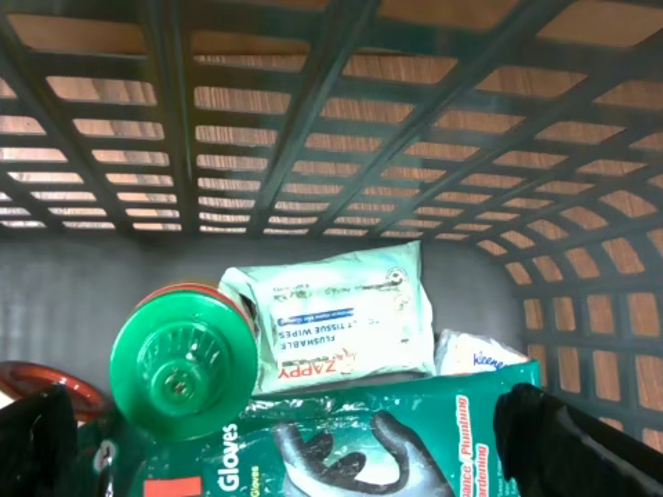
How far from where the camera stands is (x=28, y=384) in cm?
20.4

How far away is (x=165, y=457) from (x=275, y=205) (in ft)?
0.455

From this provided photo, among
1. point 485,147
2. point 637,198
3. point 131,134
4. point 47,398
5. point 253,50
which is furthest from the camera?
point 637,198

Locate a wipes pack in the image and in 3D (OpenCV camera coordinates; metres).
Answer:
(340, 325), at (0.004, 0.044, 0.256)

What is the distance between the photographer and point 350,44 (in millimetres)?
105

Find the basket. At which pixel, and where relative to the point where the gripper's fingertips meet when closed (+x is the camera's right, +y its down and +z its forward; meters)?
(265, 138), offset (-0.013, -0.070, 0.052)

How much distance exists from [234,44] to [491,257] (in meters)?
0.235

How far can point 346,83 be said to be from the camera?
119 mm

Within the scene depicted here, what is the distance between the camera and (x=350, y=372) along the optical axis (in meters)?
0.252

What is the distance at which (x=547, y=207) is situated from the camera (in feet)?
0.736

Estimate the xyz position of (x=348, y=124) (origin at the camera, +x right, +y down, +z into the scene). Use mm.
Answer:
(5, -38, 140)

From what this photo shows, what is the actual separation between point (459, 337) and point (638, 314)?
0.089 metres

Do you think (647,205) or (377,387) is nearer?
(647,205)

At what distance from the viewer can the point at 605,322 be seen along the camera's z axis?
9.66 inches

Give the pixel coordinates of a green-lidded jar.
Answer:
(184, 362)

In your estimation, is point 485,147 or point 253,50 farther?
point 485,147

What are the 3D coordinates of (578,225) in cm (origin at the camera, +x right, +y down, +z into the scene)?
(12.2, -1.1, 23.3)

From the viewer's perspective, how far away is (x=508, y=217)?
240 mm

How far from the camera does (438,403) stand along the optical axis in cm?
25.2

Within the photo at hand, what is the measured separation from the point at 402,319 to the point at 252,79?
184 millimetres
